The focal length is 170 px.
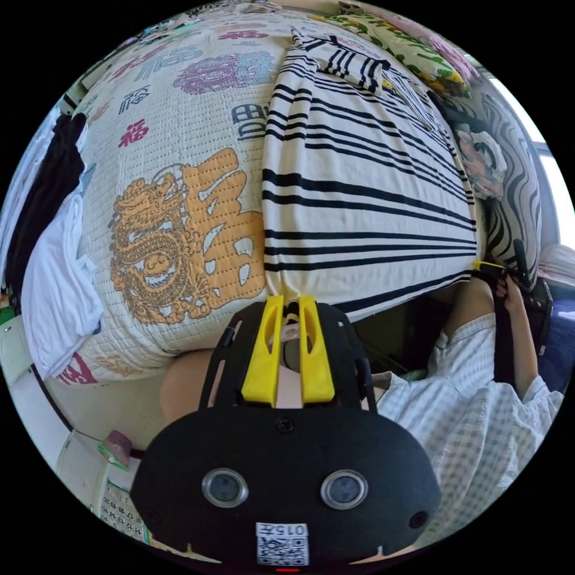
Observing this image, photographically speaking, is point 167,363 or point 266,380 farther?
point 167,363

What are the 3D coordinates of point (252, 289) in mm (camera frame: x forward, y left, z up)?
(174, 41, 3)

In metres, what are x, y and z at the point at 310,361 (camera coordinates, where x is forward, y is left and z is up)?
(0.074, -0.009, -0.032)

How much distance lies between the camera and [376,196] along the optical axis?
0.196 m

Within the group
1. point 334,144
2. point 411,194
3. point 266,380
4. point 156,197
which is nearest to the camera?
point 266,380

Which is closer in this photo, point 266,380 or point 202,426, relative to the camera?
point 202,426

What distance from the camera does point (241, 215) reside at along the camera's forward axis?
6.23 inches

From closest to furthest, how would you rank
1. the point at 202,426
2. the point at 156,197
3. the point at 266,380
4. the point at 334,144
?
1. the point at 202,426
2. the point at 266,380
3. the point at 156,197
4. the point at 334,144

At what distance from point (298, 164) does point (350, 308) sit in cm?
18.9

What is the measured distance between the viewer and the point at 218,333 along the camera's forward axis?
0.576 feet

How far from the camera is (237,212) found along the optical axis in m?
0.157

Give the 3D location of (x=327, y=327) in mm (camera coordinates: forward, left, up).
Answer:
(92, -20, -20)

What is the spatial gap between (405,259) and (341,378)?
0.250 m

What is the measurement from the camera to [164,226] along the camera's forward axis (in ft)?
0.444

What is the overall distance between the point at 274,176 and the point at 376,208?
14.4 centimetres

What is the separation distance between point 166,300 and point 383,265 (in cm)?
27.7

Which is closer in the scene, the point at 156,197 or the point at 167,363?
the point at 156,197

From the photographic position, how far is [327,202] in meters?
0.178

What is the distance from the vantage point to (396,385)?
0.251m

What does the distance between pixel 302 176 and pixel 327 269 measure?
111mm

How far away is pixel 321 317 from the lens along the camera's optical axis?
0.100 metres

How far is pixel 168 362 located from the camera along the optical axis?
182 millimetres

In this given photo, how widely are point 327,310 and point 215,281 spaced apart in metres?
0.117
